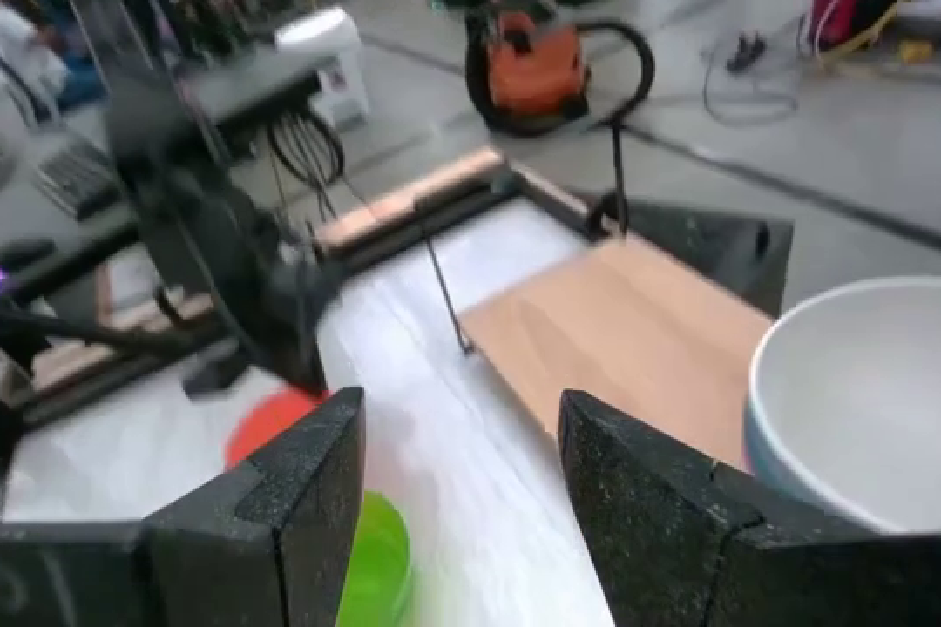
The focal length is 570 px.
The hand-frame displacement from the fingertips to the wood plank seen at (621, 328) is 0.172 metres right, 0.127 metres down and 0.361 metres forward.
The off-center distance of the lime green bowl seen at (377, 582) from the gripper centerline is 0.036 metres left.
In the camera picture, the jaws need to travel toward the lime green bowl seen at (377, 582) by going down.
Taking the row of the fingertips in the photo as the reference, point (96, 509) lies below it.
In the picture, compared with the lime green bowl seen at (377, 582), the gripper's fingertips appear higher.
